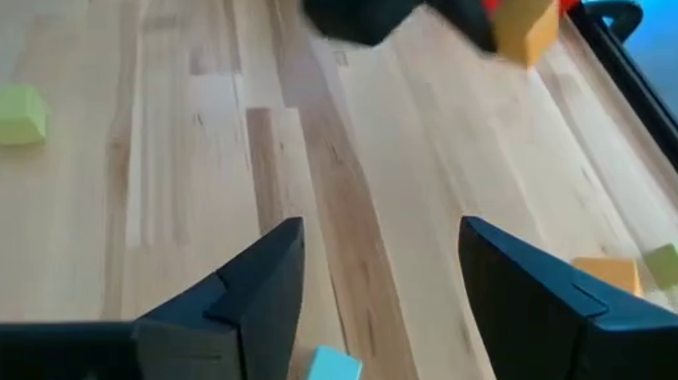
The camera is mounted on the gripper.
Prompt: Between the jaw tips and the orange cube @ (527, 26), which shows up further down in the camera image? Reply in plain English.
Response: The jaw tips are further down in the camera image.

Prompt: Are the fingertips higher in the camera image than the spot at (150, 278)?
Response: Yes.

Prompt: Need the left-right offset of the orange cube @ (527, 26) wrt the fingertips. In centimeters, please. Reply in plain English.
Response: The lateral move that lines the hand up with the orange cube @ (527, 26) is 8.2 centimeters right.

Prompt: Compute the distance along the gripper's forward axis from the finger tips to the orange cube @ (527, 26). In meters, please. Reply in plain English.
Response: Depth-wise, along the approach, the orange cube @ (527, 26) lies in front of the fingers by 0.133 meters.

